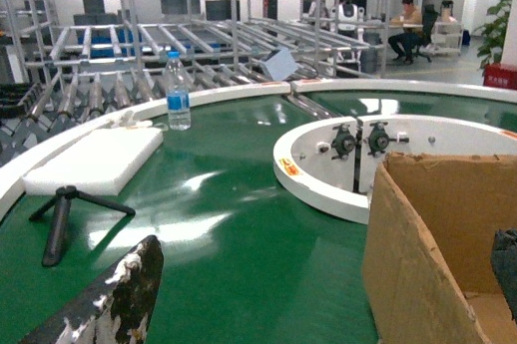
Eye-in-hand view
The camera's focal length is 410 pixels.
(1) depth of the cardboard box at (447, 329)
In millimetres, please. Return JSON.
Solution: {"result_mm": 254}
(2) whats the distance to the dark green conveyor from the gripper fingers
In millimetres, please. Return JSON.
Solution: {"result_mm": 447}
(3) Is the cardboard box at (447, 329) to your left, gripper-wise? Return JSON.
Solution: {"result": false}
